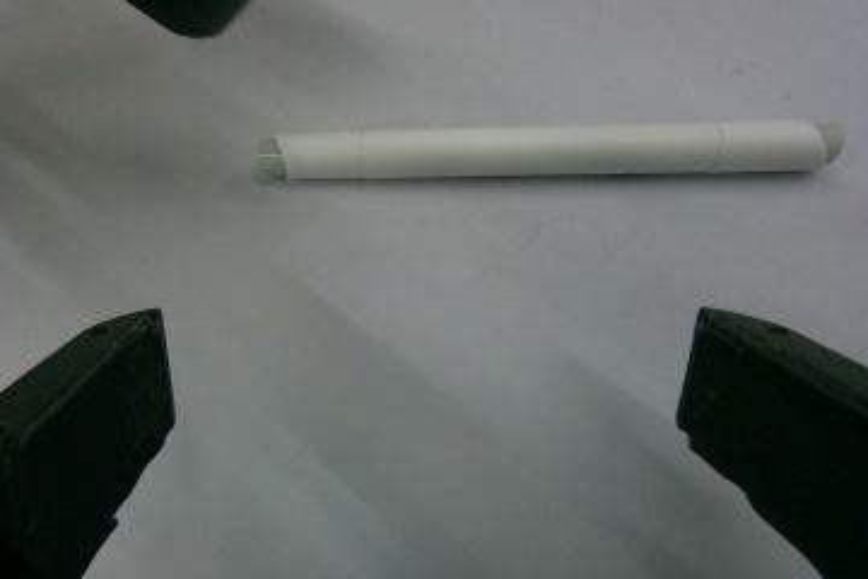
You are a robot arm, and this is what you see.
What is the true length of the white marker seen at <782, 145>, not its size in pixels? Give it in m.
0.15

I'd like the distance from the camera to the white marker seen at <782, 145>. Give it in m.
0.13

